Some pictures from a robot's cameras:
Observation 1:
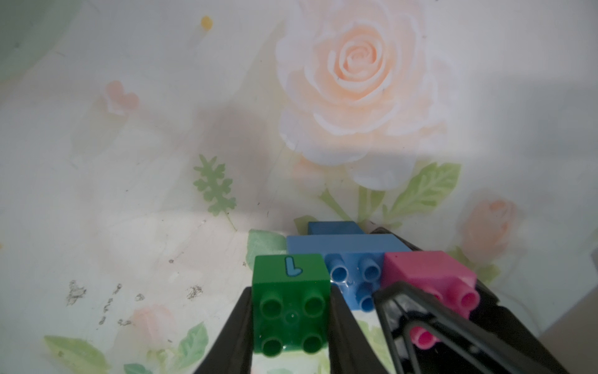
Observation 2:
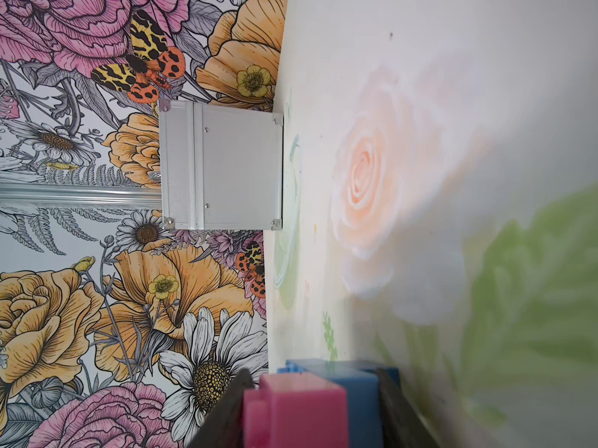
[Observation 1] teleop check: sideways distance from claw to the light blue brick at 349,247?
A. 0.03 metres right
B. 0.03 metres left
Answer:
A
